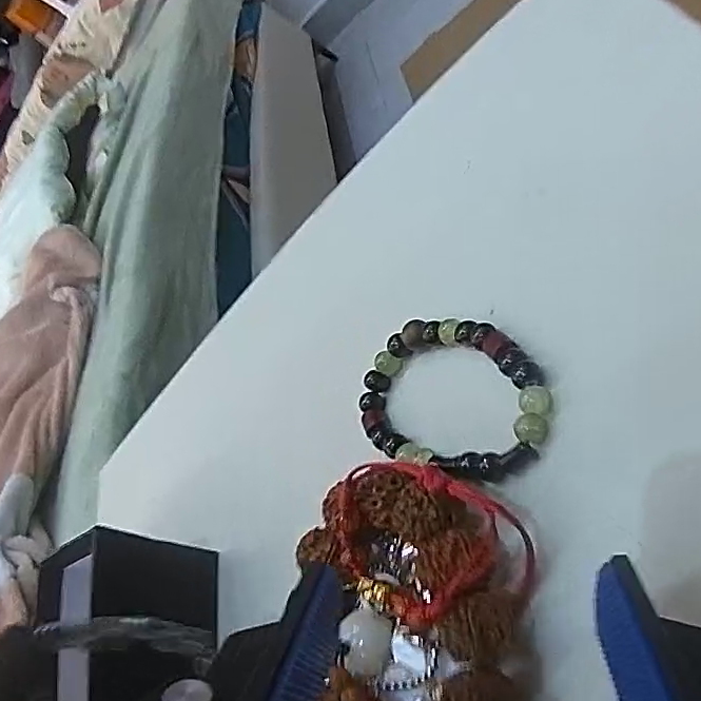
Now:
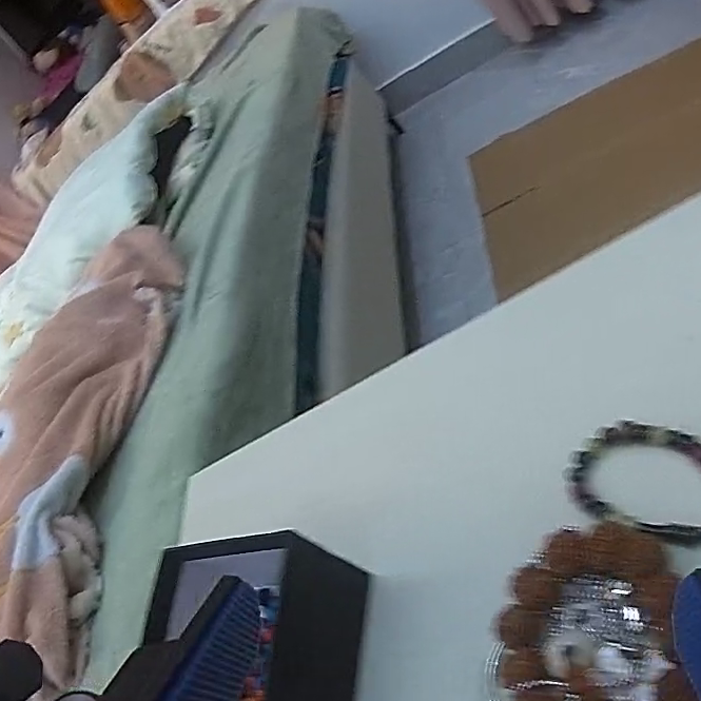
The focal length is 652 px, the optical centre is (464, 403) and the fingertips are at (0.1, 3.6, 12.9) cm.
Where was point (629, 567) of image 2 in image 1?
[410, 520]
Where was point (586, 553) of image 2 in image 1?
[365, 508]
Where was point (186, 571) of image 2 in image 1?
[64, 580]
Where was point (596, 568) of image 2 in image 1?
[377, 526]
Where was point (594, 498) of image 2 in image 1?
[392, 432]
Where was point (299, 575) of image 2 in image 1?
[117, 575]
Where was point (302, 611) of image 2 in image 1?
[122, 616]
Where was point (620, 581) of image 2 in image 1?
[405, 540]
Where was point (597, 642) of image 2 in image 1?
[392, 626]
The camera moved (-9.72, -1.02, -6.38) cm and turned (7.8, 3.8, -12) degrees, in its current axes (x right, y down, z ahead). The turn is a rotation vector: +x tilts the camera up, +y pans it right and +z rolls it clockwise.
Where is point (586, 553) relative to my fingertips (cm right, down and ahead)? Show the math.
In image 1: (365, 508)
Lens distortion: small
With the camera's turn undone = (365, 508) rotated by (-7.8, -3.8, 12) degrees = (287, 574)
Disparity in x = 287 - 586 = -299 px
Pixels from centre = 287 - 464 = -177 px
Depth = (focal length × move right - pixels from centre × move ahead) / disparity = (652 × (-9.72) - (-177) × (-6.38)) / (-299) = (-6337.44 - 1129.26) / (-299) = -7466.7 / (-299) = 25.0 cm
Right of the camera ≈ 4.8 cm
Down from the camera ≈ 6.0 cm
From the fingertips = (right, down, depth) - fingertips = (4.8, 6.0, 25.0) - (0.1, 3.6, 12.9) = (4.7, 2.4, 12.1) cm
Between the fingers? no
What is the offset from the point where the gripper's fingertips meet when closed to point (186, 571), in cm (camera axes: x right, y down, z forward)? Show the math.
In image 1: (64, 580)
Lens distortion: too large to triangulate
Depth ≈ 32.8 cm
Right of the camera ≈ -15.4 cm
Down from the camera ≈ 9.3 cm
From the fingertips = (right, down, depth) - fingertips = (-15.4, 9.3, 32.8) - (0.1, 3.6, 12.9) = (-15.5, 5.7, 19.9) cm
Between the fingers? no
